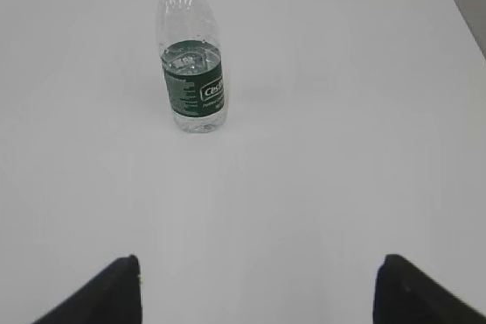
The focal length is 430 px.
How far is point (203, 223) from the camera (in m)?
0.39
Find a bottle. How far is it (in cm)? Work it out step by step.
Pixel: (185, 24)
Opposite edges: (161, 61), (220, 54)
Size in the image = √((220 - 161)² + (61 - 54)²) = 59 px
Physical size ≈ 5.6 cm
Distance from the camera = focal length × physical size / size in the image = 430 × 5.6 / 59 = 40.8 cm
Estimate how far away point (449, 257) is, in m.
0.36
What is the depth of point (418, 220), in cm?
38.4
